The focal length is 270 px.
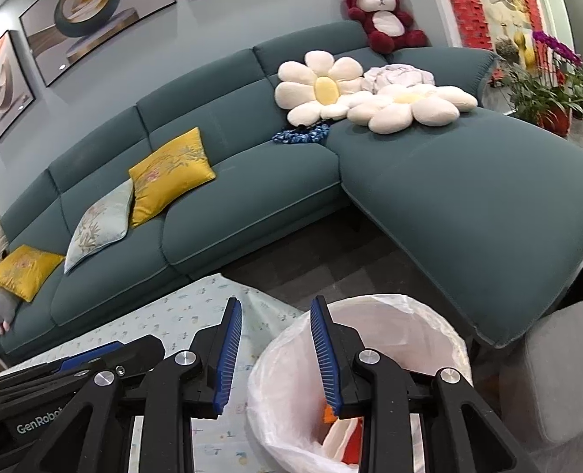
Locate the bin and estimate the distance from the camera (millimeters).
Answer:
(441, 326), 284 millimeters

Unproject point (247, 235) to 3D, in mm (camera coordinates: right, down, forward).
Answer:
(-149, -2, 928)

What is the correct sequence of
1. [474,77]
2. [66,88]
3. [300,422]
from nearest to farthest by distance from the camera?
[300,422] < [474,77] < [66,88]

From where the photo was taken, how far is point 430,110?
71.1 centimetres

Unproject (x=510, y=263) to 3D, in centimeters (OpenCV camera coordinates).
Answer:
(39.7, 4.6, 37.6)

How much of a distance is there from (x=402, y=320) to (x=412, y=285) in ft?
1.948

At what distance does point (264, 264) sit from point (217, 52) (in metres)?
1.210

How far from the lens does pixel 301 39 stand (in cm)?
124.3

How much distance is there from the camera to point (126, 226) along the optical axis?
99.1 cm

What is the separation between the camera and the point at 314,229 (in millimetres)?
1271

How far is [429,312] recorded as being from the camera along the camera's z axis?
12.09 inches

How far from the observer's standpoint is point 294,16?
4.151 ft

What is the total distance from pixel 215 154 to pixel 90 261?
2.549 feet

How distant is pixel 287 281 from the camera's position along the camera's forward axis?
1.089m

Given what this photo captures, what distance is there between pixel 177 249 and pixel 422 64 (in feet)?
4.797

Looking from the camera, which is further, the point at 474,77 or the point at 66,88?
the point at 66,88

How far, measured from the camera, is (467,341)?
24.17 inches

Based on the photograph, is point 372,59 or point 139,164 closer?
point 139,164
